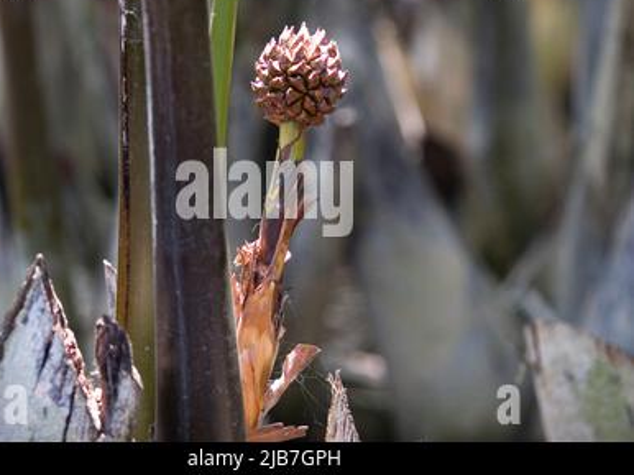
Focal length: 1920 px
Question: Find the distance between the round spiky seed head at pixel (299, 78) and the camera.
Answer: 1.89 m.

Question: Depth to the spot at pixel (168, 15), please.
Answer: 1.80 m.

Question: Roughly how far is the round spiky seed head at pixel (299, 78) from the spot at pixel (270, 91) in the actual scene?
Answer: 0.03 m.

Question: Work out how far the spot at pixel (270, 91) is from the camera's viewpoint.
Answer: 1.90 m.

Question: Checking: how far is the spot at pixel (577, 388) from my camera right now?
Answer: 2.49 m.

